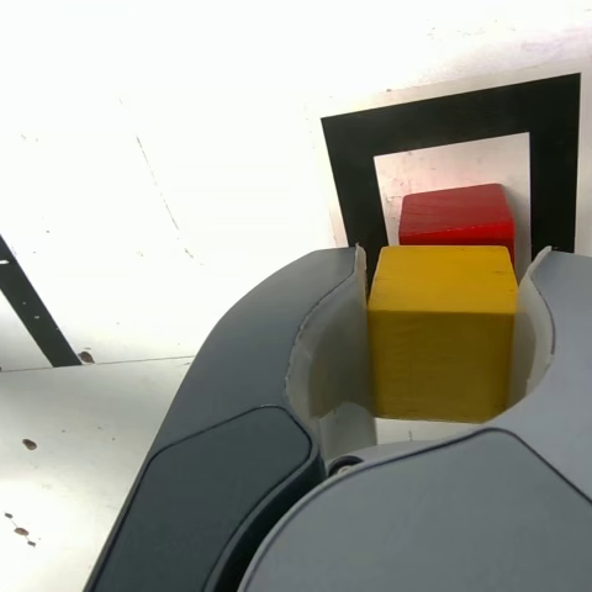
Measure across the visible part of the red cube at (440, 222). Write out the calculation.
True size ≈ 3.9 cm
Opposite edges: (400, 222), (512, 222)
Size in pixels = 512 - 400 = 112 px
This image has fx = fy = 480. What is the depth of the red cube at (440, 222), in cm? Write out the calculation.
Distance = focal length · true size / size in pixels = 480 · 3.9 / 112 = 16.7 cm
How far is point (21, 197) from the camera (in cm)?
22.1
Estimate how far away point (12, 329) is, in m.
0.266
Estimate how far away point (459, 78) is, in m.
0.177
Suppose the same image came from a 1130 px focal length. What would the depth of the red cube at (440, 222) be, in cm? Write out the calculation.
Distance = focal length · true size / size in pixels = 1130 · 3.9 / 112 = 39.3 cm
